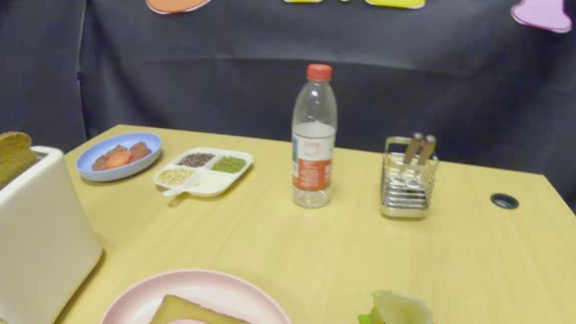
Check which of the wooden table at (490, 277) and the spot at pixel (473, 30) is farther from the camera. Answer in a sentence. Between the wooden table at (490, 277) and the spot at pixel (473, 30), the one lying at greater depth is the spot at pixel (473, 30).
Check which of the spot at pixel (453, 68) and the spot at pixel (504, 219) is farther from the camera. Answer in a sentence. Between the spot at pixel (453, 68) and the spot at pixel (504, 219), the one lying at greater depth is the spot at pixel (453, 68).
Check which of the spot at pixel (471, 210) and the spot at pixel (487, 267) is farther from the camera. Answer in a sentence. Between the spot at pixel (471, 210) and the spot at pixel (487, 267), the one lying at greater depth is the spot at pixel (471, 210).
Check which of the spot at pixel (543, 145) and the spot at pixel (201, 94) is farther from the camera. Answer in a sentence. Between the spot at pixel (543, 145) and the spot at pixel (201, 94), the one lying at greater depth is the spot at pixel (201, 94).
